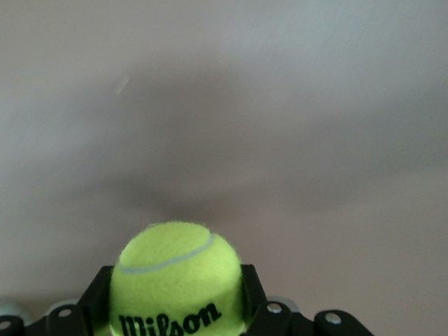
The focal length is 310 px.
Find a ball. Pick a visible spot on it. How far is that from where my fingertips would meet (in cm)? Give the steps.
Where the fingertips would meet: at (177, 277), depth ≈ 16.4 cm
Ball: at (175, 279), depth ≈ 12.2 cm
Forward = object depth − fingertip depth = 12.2 − 16.4 = -4.2 cm
Right of the fingertips ≈ 0.2 cm
Down from the fingertips ≈ -1.4 cm
Total distance = √(forward² + right² + down²) = √((-4.2)² + 0.2² + (-1.4)²) = 4.4 cm
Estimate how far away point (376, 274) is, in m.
0.278
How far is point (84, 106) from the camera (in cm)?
26.5
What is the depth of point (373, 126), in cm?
23.9
